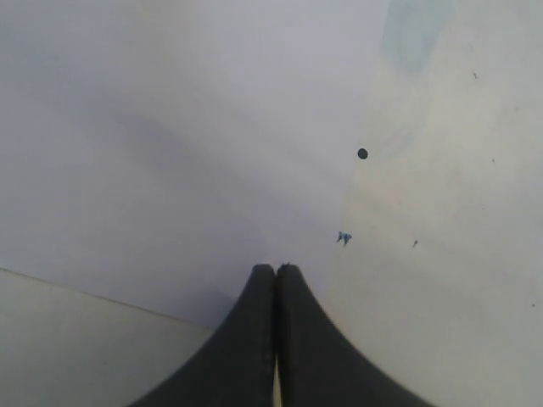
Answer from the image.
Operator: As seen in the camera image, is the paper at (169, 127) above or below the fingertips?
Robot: above
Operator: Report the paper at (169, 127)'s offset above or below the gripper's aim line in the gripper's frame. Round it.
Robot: 4 cm up
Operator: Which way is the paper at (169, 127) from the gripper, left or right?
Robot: left
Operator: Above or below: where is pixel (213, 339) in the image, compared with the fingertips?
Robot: below
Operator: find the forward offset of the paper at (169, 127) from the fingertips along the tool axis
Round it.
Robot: 3 cm
